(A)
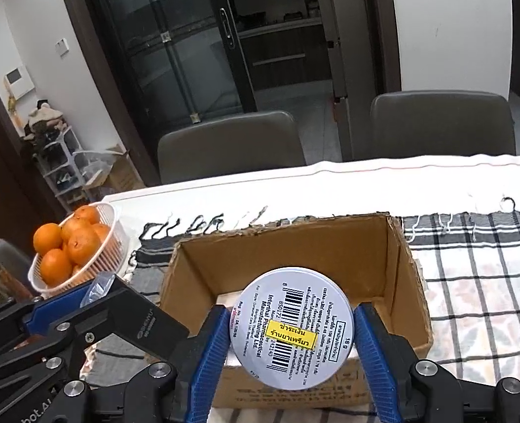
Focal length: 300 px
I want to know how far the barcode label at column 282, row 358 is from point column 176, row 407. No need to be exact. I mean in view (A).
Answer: 0.05 m
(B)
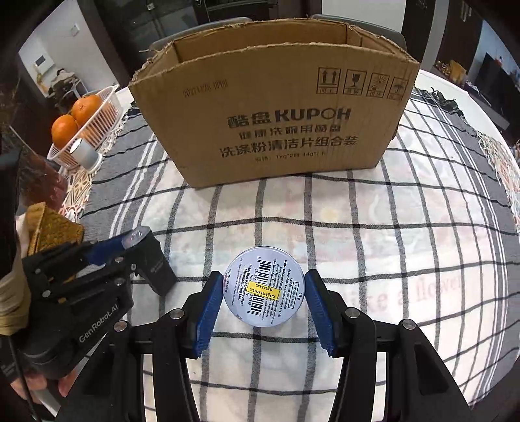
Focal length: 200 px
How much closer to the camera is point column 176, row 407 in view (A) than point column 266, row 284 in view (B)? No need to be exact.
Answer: 0.05 m
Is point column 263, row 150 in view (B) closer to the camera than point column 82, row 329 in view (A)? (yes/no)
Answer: no
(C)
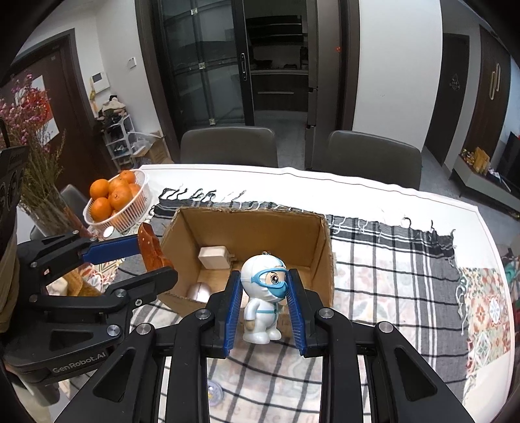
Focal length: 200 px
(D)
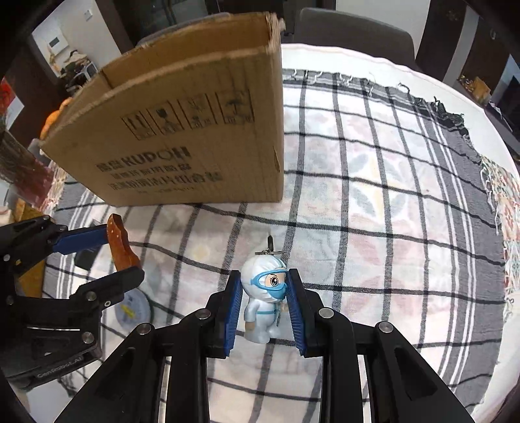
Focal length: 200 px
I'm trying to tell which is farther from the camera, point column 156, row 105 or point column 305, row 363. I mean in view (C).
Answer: point column 156, row 105
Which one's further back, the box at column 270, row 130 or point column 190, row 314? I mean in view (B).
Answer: the box at column 270, row 130
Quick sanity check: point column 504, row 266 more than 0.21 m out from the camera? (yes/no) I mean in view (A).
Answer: yes
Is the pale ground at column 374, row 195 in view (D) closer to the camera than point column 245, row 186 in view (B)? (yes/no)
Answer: yes
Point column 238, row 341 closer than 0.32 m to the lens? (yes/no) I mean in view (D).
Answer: yes
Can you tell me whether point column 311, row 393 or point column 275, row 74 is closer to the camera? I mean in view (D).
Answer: point column 275, row 74
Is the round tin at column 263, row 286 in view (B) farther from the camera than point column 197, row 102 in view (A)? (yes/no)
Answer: no
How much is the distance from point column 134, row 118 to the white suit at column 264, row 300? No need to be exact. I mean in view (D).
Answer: 0.13 m
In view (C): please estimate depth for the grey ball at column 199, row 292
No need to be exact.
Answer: 0.32 m
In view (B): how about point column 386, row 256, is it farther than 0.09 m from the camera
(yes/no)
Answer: yes
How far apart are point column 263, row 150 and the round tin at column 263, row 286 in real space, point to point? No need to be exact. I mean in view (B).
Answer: 0.13 m
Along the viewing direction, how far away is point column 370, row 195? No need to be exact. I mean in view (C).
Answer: 0.51 m
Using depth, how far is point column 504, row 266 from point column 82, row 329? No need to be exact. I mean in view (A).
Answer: 0.49 m
